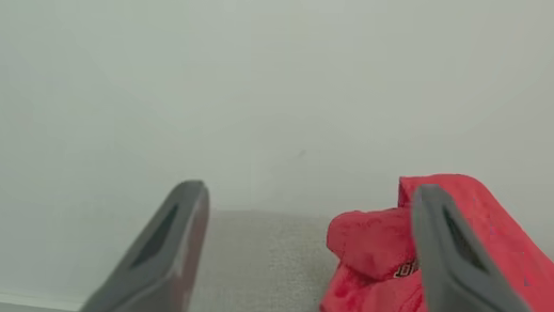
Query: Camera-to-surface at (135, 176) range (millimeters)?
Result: about 627 millimeters
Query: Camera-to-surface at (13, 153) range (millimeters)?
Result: about 604 millimeters
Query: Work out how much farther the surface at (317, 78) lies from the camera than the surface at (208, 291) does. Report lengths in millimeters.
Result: about 200 millimeters
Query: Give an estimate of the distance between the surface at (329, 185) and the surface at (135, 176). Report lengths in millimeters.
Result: about 233 millimeters
